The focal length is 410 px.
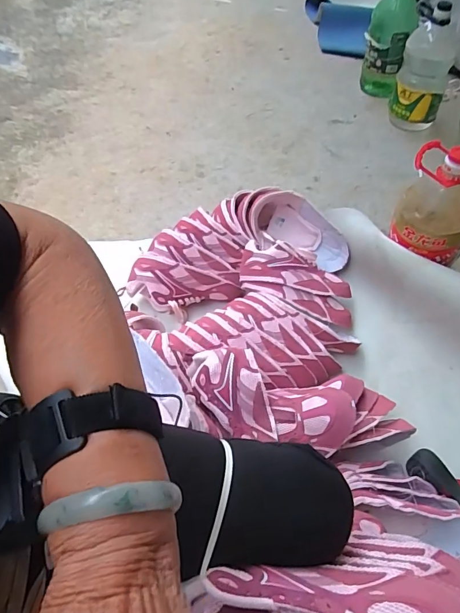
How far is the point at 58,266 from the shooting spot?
0.836 feet

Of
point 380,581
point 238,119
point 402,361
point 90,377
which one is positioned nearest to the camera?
point 90,377

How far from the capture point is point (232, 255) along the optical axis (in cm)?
97.0

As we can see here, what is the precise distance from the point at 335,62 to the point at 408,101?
486 millimetres

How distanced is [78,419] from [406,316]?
2.669ft

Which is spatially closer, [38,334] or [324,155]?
[38,334]

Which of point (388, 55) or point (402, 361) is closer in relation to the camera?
point (402, 361)

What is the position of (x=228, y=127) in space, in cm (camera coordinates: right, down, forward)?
(0.4, -61.0, 146.4)

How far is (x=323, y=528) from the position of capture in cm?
36.1

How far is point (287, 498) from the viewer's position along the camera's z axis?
36.8 centimetres

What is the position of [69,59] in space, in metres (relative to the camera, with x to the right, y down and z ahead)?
(-0.621, -0.970, 1.760)

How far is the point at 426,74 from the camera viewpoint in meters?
1.255

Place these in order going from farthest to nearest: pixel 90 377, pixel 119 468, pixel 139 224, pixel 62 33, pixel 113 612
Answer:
pixel 62 33, pixel 139 224, pixel 90 377, pixel 119 468, pixel 113 612

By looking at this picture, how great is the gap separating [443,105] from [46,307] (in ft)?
5.411

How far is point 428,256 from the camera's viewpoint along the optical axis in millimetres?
848

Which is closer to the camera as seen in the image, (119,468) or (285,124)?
(119,468)

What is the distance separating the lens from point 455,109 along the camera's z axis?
4.809 feet

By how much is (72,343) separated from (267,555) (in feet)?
0.826

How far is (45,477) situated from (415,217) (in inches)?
31.80

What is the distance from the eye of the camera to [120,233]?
1.171 meters

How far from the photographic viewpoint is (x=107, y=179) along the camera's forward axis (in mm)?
1316

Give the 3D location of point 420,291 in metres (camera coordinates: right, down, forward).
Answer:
(0.405, -0.031, 0.846)

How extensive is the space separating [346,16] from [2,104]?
1.400m
